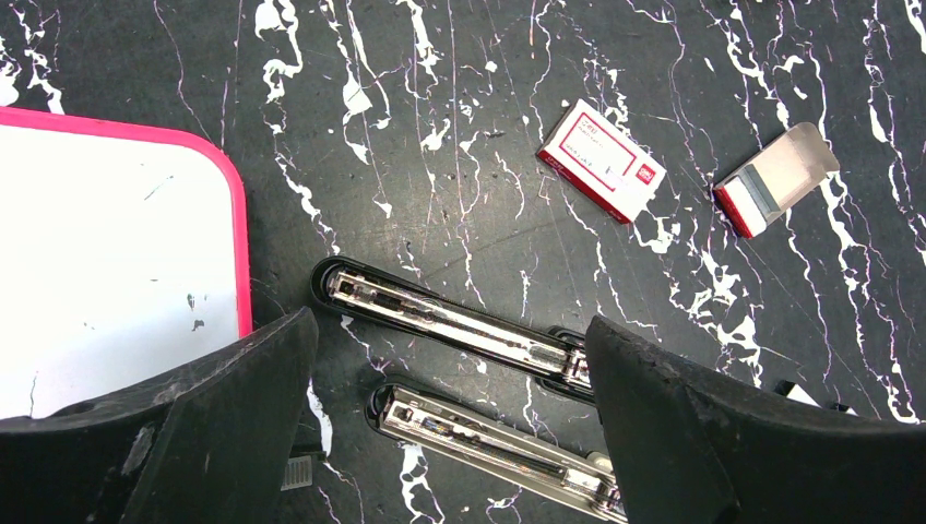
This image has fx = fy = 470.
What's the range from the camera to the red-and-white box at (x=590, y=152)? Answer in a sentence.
Measured from the camera, the red-and-white box is 27.1 cm away.

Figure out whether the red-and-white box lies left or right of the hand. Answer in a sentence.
The red-and-white box is positioned to the gripper's right.

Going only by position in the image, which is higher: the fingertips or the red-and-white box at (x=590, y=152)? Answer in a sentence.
The red-and-white box at (x=590, y=152) is higher in the image.

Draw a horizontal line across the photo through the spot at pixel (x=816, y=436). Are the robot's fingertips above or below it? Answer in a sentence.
In the photo, the robot's fingertips are above the spot at pixel (x=816, y=436).

